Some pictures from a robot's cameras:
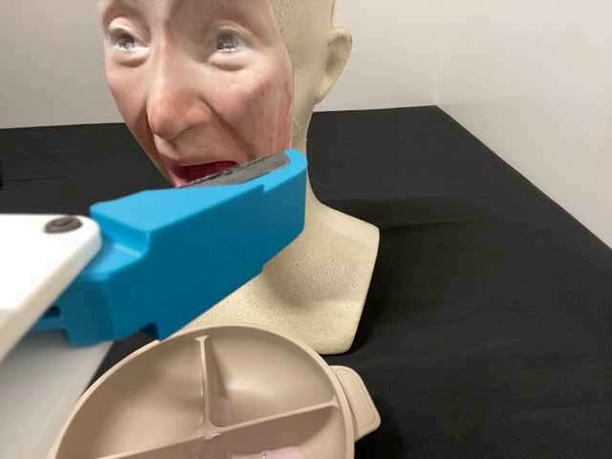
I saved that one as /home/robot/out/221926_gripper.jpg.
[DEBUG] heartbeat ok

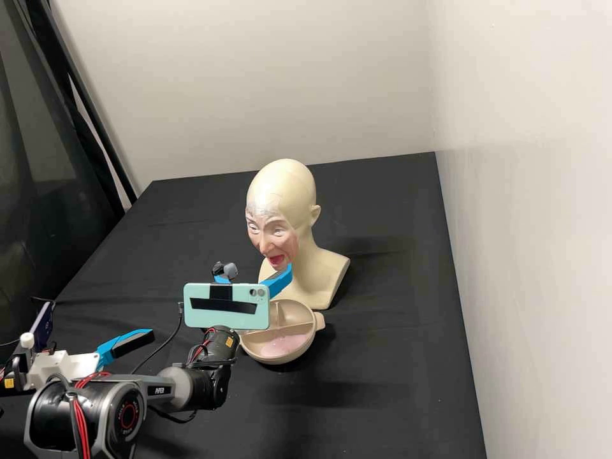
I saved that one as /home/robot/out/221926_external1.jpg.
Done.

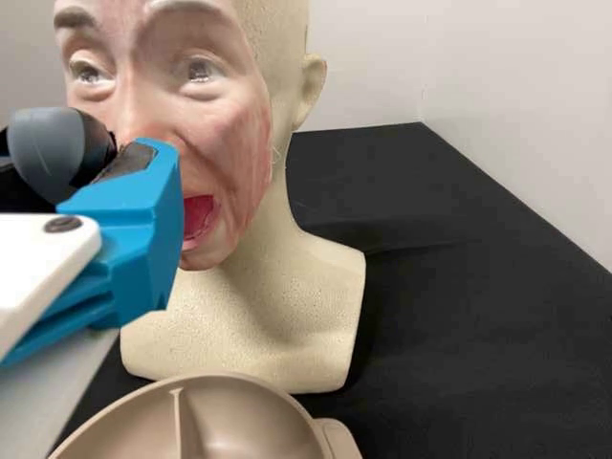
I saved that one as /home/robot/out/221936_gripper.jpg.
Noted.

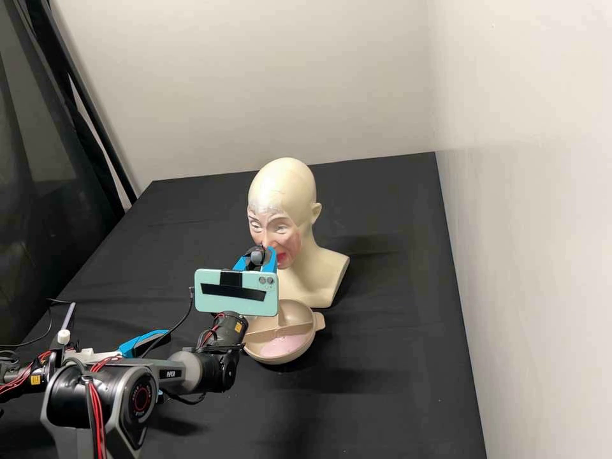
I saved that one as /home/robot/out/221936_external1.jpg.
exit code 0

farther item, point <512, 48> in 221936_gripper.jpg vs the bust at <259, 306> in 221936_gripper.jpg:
point <512, 48> in 221936_gripper.jpg
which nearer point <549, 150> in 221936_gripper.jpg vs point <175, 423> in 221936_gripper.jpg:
point <175, 423> in 221936_gripper.jpg
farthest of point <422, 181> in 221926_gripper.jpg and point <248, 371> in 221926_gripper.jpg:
point <422, 181> in 221926_gripper.jpg
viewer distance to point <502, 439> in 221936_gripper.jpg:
285 mm
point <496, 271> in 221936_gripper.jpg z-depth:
441 mm
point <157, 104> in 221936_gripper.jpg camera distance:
203 mm
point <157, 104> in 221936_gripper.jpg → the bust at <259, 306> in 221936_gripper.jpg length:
179 mm
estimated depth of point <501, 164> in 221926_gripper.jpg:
635 mm
